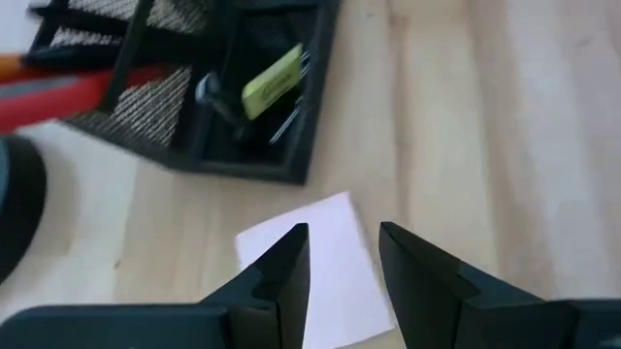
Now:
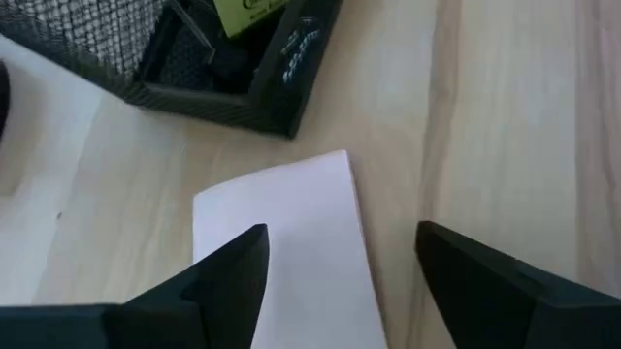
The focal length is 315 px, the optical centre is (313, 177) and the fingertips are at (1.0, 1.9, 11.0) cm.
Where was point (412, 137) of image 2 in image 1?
[387, 177]
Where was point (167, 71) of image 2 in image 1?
[211, 148]
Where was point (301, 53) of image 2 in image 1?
[303, 123]
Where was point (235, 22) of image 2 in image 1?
[256, 109]
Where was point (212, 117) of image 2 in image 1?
[242, 175]
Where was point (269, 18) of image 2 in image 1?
[276, 101]
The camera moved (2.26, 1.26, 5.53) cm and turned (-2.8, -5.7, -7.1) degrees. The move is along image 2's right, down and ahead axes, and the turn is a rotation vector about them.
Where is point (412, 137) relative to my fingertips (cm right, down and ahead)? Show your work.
Same point in image 1: (387, 177)
Lens distortion: small
Corrected for the turn = (387, 177) rotated by (2.8, 5.7, 7.1) degrees = (421, 173)
Shift in y = 173 - 137 = 36 px
Pixels from centre = 173 - 177 = -4 px
Depth = (focal length · move down - pixels from centre · move ahead) / shift = (315 · 1.26 - (-4) · 5.53) / 36 = (396.9 - (-22.12)) / 36 = 419.02 / 36 = 11.6 cm
Right of the camera = (x - centre x) · depth / focal length = (412 - 313) · 11.6 / 315 = 3.6 cm
Down from the camera = (y - centre y) · depth / focal length = (137 - 177) · 11.6 / 315 = -1.5 cm
Offset = (right, down, depth) - fingertips = (3.6, -1.5, 11.6) - (1.0, 1.9, 11.0) = (2.6, -3.4, 0.6) cm
Is that point where the fingertips would close? no
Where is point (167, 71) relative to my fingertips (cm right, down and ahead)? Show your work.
Same point in image 1: (211, 148)
Lens distortion: small
Corrected for the turn = (211, 148) rotated by (2.8, 5.7, 7.1) degrees = (249, 123)
Shift in x = 249 - 167 = 82 px
Pixels from centre = 249 - 313 = -64 px
Depth = (focal length · move right - pixels from centre · move ahead) / shift = (315 · 2.26 - (-64) · 5.53) / 82 = (711.9 - (-353.92)) / 82 = 1065.82 / 82 = 13.0 cm
Right of the camera = (x - centre x) · depth / focal length = (167 - 313) · 13.0 / 315 = -6.0 cm
Down from the camera = (y - centre y) · depth / focal length = (71 - 177) · 13.0 / 315 = -4.4 cm
Offset = (right, down, depth) - fingertips = (-6.0, -4.4, 13.0) - (1.0, 1.9, 11.0) = (-7.0, -6.3, 2.0) cm
Is that point where the fingertips would close? no
